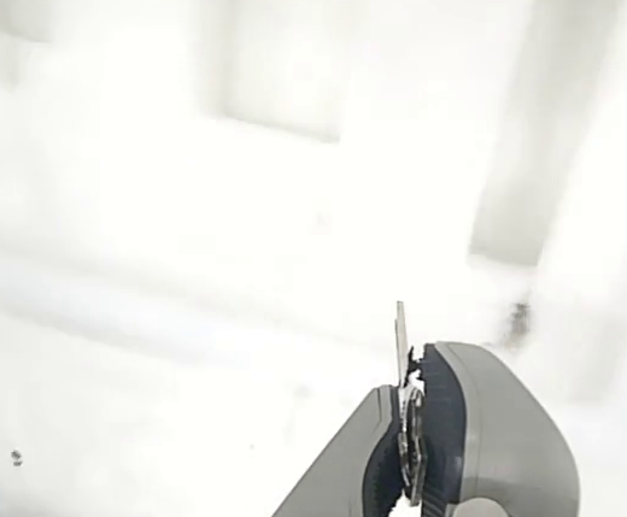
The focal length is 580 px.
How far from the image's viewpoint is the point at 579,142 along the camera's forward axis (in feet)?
0.560

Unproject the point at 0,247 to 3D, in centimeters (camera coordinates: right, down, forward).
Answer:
(-11.2, -0.2, 23.6)

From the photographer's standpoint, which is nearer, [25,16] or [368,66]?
[368,66]

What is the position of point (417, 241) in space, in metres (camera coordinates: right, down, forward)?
(0.033, -0.006, 0.193)

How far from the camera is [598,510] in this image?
0.727 feet

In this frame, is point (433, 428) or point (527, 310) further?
point (527, 310)

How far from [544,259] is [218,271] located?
111 millimetres

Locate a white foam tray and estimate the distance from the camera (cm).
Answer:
(157,252), 22.0 cm

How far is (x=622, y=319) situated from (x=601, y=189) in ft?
0.140

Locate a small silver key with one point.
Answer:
[405,354]

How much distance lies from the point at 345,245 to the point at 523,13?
0.285 feet

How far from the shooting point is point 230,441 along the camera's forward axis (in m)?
0.273

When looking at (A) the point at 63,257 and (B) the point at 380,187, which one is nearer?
(B) the point at 380,187

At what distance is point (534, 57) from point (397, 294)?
8.3cm

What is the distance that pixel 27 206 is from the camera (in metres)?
0.231

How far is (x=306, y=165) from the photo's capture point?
200 millimetres

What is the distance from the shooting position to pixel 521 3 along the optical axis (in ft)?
0.555

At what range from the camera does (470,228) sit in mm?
187

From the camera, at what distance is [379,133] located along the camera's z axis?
0.191m
